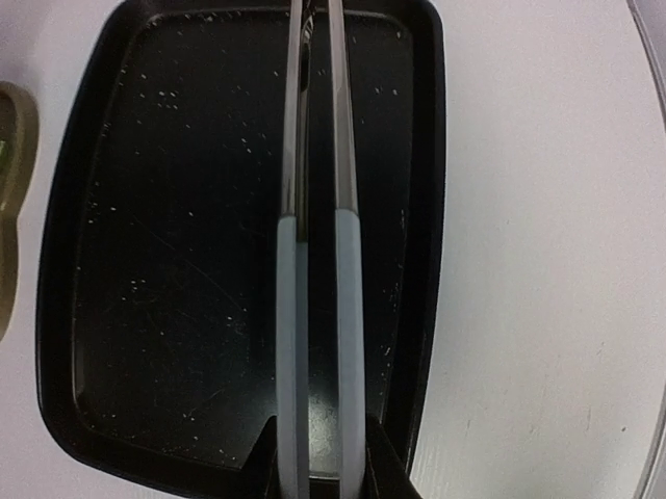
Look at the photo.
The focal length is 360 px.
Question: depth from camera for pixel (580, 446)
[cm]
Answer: 18.8 centimeters

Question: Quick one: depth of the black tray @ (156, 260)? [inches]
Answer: 8.0 inches

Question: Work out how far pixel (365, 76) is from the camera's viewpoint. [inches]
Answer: 8.3 inches

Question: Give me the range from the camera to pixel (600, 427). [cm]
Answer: 18.9 centimeters

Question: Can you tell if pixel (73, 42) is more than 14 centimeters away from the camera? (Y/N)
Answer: Y

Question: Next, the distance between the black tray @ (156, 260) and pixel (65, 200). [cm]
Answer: 8.0 centimeters

